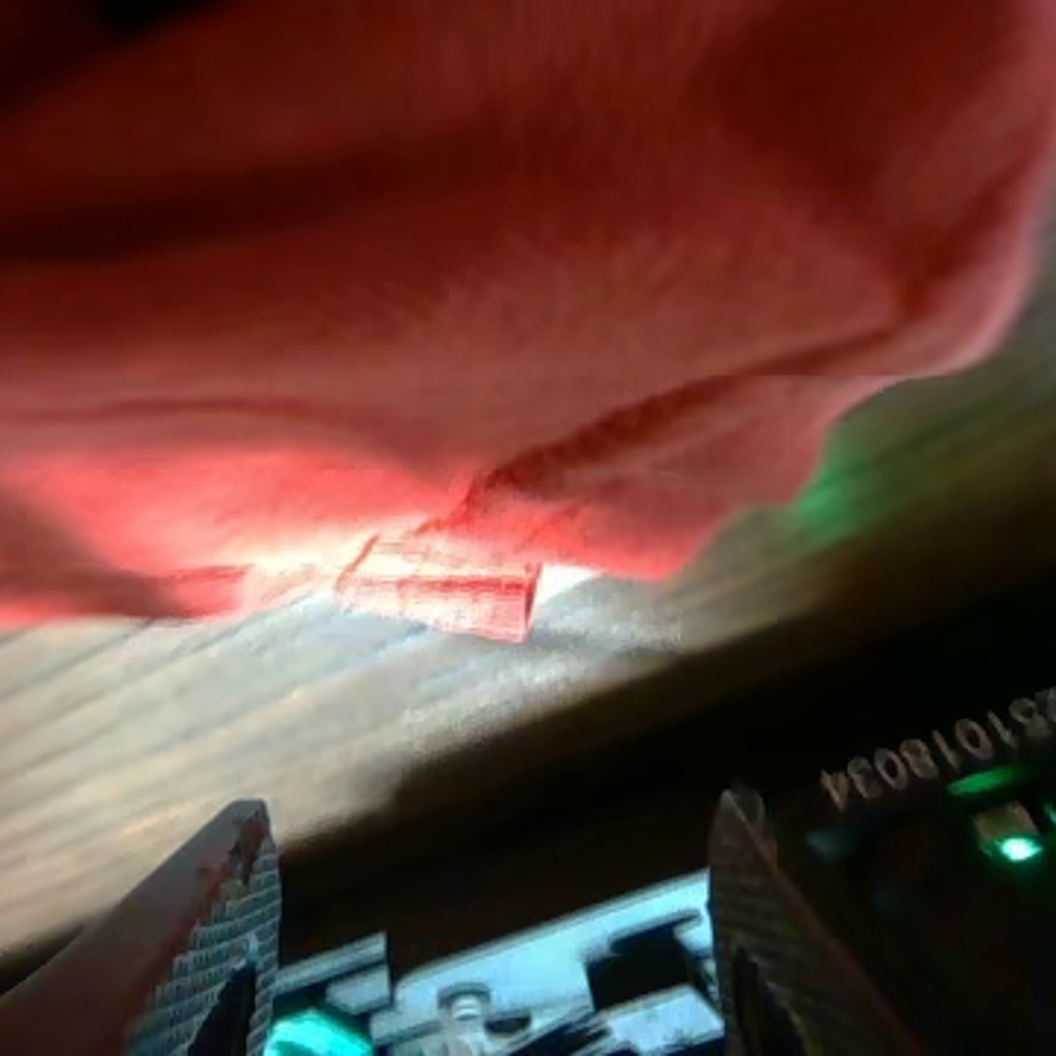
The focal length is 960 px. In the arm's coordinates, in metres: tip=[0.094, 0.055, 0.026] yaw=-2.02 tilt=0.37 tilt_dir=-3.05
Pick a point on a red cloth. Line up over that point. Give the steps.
Red cloth: pixel (362, 297)
Spot straight below the gripper: (424, 571)
Gap right in the image ≈ -0.005 m
Gap up in the image ≈ 0.042 m
Image right, in the arm's axes = (cos(yaw), sin(yaw)) = (cos(-2.02), sin(-2.02)) = (-0.434, -0.901)
Image up, in the arm's axes = (-sin(yaw), cos(yaw)) = (0.901, -0.434)
Move = gap right * image right + gap up * image up = -0.005 * (-0.434, -0.901) + 0.042 * (0.901, -0.434) = (0.040, -0.014) m
Goal = tip + move = (0.094, 0.055) + (0.040, -0.014) = (0.134, 0.041) m
Length of the move = sqrt(0.040^2 + (-0.014)^2) = 0.042 m
Lined up before moving (within 0.02 m)? 0.042 >= 0.02, so no
